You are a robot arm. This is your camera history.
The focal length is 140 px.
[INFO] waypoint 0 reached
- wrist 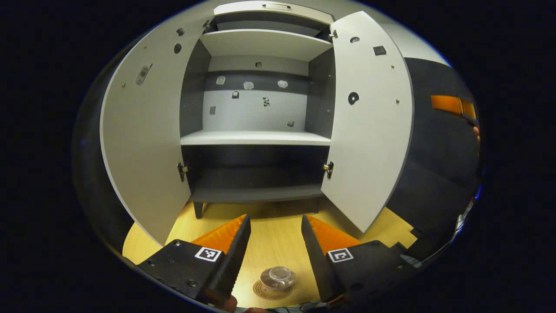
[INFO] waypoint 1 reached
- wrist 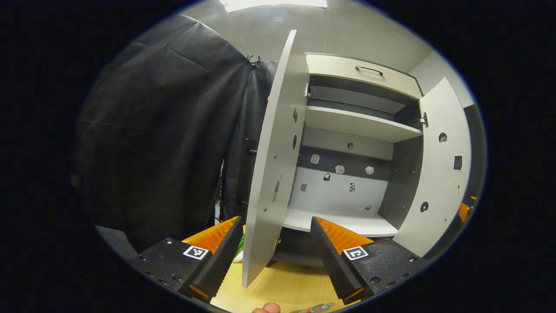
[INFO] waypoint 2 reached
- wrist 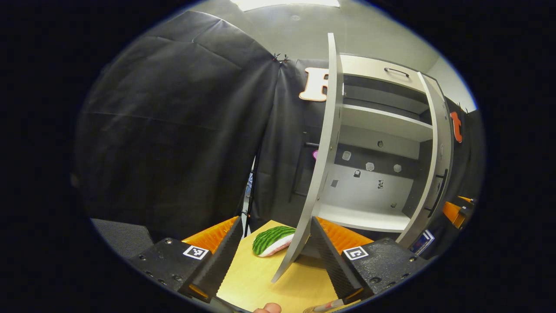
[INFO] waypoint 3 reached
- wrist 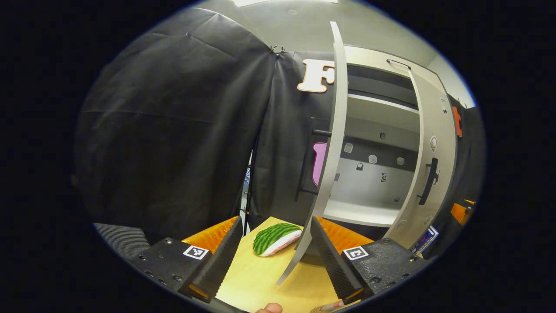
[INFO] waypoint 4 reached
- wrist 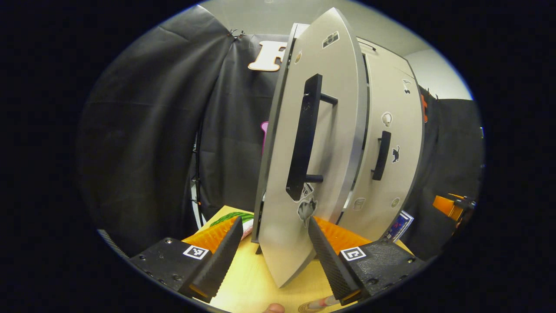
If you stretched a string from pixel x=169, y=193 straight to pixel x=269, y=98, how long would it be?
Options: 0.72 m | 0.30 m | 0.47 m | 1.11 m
0.72 m

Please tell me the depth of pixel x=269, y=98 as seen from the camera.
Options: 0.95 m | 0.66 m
0.66 m

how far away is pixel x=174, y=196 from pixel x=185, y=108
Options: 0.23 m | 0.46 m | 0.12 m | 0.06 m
0.46 m

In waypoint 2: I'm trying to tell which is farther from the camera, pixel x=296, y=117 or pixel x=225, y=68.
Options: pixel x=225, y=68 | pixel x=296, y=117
pixel x=296, y=117

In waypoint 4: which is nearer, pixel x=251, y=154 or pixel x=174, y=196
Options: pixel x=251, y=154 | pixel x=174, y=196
pixel x=174, y=196

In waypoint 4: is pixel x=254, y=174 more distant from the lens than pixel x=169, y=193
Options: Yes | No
Yes

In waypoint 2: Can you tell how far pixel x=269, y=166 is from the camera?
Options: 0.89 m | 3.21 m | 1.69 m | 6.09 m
0.89 m

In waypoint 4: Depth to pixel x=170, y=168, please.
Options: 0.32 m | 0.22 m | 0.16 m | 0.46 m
0.46 m

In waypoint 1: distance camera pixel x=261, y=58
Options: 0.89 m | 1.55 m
0.89 m

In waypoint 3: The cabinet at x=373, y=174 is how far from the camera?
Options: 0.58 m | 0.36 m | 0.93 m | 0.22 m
0.58 m

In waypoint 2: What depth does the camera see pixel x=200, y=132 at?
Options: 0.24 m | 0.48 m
0.48 m

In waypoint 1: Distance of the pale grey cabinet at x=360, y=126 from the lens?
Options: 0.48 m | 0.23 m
0.48 m

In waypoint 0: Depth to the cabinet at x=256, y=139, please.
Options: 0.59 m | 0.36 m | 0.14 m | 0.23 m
0.36 m

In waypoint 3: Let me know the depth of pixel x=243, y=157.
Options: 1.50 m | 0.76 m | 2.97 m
0.76 m

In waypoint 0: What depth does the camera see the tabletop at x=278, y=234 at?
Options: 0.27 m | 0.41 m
0.41 m

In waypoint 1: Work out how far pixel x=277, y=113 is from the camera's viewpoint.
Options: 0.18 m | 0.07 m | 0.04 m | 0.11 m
0.18 m

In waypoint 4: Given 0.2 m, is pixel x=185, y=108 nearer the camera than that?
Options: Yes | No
No

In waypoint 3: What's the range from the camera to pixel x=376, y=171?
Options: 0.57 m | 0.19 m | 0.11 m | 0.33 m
0.57 m

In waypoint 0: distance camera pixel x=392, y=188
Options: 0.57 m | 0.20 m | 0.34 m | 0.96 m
0.20 m

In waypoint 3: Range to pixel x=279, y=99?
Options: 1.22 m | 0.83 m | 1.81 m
0.83 m

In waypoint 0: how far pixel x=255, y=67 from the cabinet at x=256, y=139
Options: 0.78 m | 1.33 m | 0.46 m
0.46 m

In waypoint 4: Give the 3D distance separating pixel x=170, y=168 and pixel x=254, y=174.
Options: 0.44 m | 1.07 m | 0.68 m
0.44 m

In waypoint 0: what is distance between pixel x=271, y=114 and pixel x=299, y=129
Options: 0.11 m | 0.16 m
0.16 m

